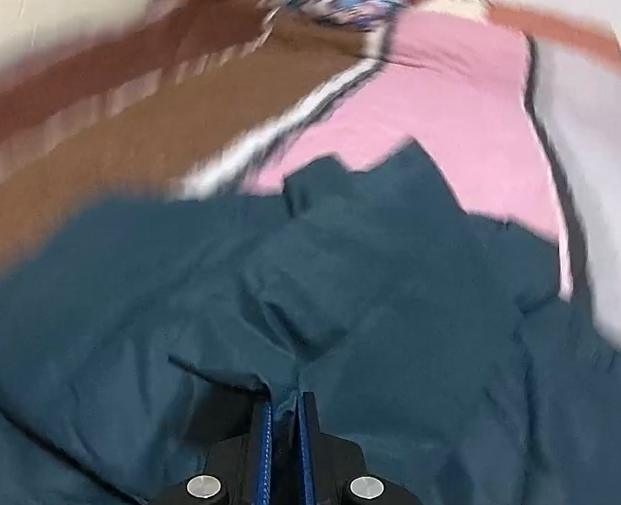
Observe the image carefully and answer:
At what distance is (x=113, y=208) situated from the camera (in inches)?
12.58

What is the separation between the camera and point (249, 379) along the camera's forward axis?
0.616 feet

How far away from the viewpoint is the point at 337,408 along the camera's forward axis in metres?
0.187

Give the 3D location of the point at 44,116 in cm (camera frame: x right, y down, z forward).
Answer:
(-43.0, -24.0, 57.9)

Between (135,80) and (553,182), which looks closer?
(553,182)

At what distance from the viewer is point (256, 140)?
506 mm

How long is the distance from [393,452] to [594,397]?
5.68 inches

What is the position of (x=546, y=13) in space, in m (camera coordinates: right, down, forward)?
(0.796, -0.833, 1.108)

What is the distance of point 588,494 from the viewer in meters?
0.154

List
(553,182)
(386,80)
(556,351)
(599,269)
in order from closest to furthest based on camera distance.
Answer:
(556,351), (599,269), (553,182), (386,80)

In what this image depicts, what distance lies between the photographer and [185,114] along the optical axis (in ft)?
1.875

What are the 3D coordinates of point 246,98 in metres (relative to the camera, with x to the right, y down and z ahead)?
(-0.097, -0.245, 0.638)

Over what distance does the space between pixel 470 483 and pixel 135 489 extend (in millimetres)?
149

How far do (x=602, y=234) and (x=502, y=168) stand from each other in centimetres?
16.1

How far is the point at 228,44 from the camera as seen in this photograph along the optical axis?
1.017 meters

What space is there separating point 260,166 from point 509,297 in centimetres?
28.7

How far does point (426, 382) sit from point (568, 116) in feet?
3.326

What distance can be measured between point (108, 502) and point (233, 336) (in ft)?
0.337

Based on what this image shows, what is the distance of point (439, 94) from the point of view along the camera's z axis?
78.9 cm

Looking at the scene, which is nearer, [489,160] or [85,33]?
[489,160]

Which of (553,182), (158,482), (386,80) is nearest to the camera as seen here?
(158,482)

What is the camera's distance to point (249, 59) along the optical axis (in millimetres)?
868

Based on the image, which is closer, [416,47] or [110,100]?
[110,100]
